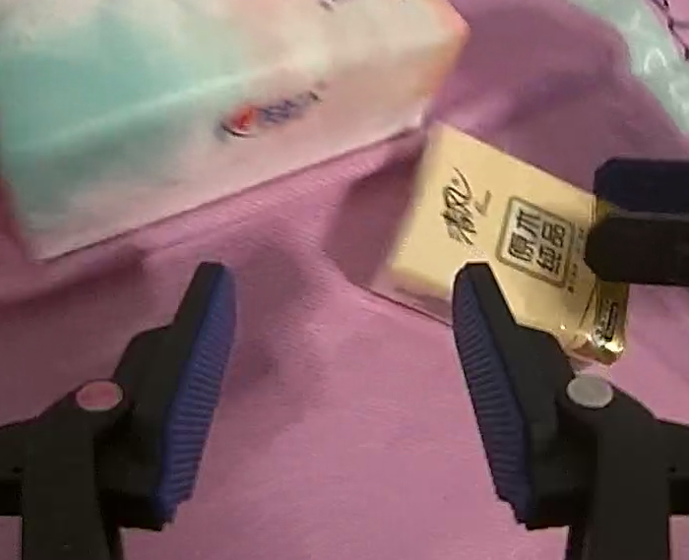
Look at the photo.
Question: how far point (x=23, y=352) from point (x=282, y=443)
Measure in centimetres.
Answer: They're about 6.9 cm apart.

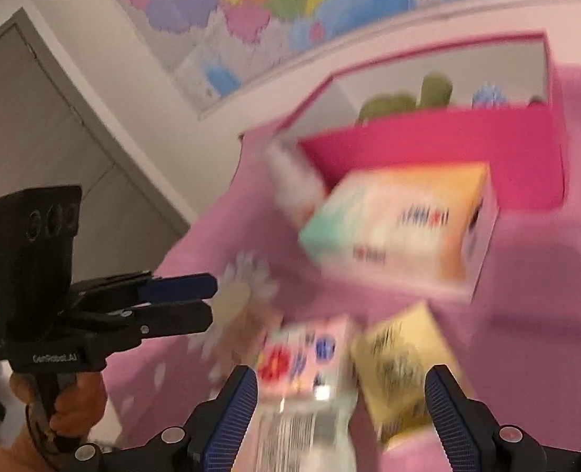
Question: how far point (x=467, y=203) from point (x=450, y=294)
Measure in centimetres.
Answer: They're about 5.8 cm apart.

